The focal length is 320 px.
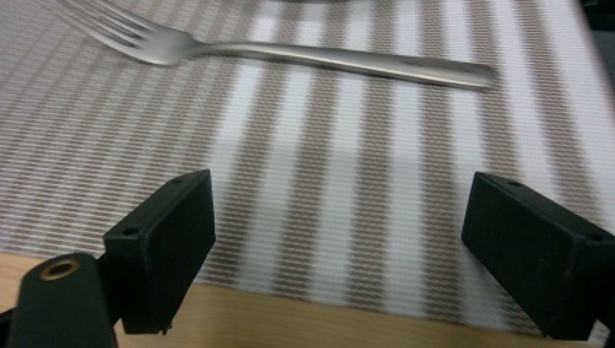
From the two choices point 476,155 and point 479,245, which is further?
point 476,155

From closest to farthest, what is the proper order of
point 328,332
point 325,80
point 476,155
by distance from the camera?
point 328,332, point 476,155, point 325,80

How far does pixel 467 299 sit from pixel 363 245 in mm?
34

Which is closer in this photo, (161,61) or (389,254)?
(389,254)

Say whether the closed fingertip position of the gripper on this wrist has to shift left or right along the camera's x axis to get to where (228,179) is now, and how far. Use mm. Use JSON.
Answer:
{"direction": "left", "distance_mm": 38}

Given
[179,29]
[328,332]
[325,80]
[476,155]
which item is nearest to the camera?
[328,332]

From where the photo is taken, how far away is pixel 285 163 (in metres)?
0.117

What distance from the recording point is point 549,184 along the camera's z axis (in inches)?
4.21

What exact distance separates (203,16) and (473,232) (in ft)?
0.511

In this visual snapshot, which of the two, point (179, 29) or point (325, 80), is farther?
point (179, 29)

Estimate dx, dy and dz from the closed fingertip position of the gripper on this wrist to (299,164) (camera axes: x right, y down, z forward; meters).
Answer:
(-0.012, -0.010, 0.004)

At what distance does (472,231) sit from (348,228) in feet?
0.119

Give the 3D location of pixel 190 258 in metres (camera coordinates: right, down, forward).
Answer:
(-0.028, 0.020, 0.075)

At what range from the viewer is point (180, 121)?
0.129m

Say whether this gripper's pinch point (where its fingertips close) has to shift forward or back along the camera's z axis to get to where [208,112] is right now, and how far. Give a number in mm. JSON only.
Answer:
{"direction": "forward", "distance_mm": 18}

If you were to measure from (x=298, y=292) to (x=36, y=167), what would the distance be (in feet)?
0.373

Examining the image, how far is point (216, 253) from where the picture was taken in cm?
10.3

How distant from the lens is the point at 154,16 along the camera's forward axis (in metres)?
0.162

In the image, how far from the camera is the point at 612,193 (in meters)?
0.104

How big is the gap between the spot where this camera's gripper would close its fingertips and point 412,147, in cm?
3.5

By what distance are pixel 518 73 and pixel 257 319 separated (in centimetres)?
13.8

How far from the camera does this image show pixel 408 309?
9.2 cm

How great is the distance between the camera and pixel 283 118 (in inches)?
4.99

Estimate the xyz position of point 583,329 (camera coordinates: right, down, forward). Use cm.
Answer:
(5.4, 3.1, 6.1)

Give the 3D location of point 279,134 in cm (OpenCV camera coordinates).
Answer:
(-1.1, -1.5, 12.3)

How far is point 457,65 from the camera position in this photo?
13.1 cm

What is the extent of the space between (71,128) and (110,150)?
0.93 inches
